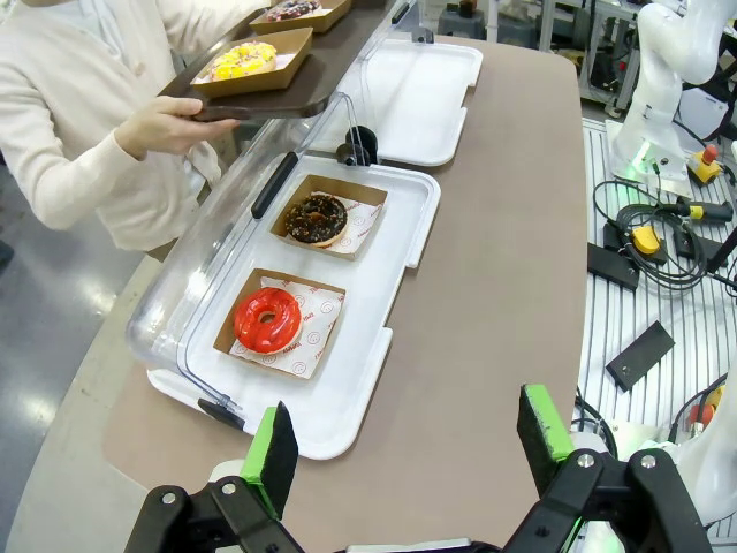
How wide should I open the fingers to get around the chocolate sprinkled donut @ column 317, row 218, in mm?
95
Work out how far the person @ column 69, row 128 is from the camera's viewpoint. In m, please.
0.513
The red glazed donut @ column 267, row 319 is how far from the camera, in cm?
53.3
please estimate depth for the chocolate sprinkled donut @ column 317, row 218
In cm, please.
61.6
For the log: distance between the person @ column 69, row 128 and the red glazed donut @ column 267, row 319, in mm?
455
